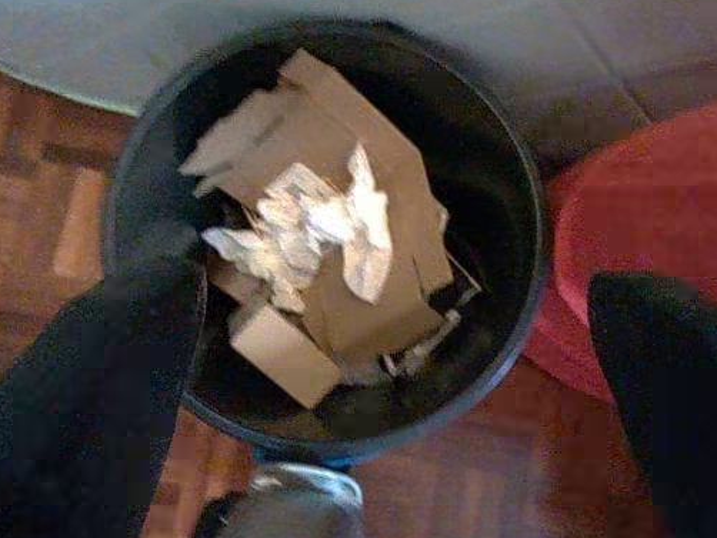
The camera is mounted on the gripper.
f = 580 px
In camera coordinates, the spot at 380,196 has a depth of 44.6cm.
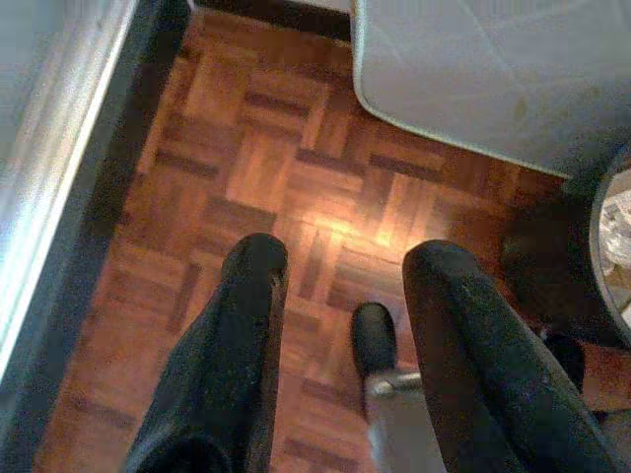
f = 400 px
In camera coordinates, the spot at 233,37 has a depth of 72.3cm.
